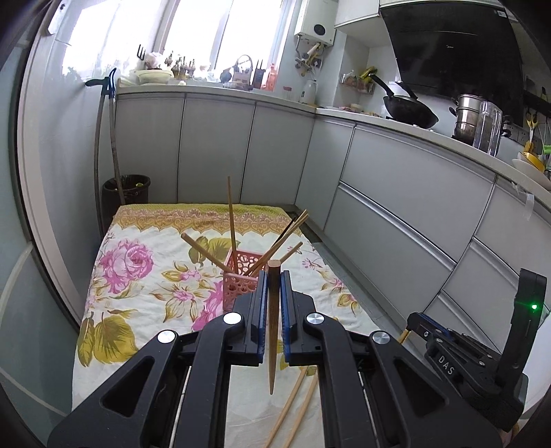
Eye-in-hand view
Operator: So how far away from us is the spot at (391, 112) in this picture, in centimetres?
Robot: 92.0 centimetres
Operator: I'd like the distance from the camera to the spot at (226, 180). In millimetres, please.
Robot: 1255 millimetres
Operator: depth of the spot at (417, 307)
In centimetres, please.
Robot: 65.1 centimetres
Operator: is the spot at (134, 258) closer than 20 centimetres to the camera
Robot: no
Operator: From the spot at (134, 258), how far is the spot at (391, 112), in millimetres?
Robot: 1296 millimetres
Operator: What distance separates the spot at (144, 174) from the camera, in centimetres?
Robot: 102.2 centimetres
